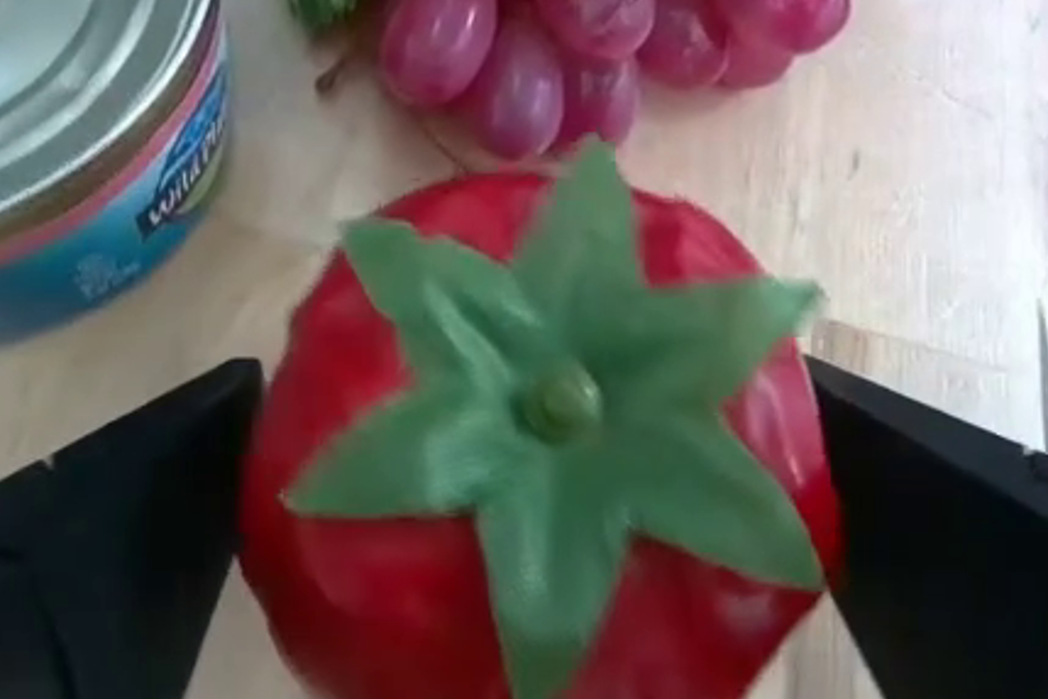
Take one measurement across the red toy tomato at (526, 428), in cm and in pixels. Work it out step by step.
Physical span ≈ 5.3 cm
Opposite edges: (257, 428), (819, 428)
Span in pixels = 819 - 257 = 562 px
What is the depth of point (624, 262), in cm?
7.5
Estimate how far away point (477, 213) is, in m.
0.079
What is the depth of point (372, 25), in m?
0.137
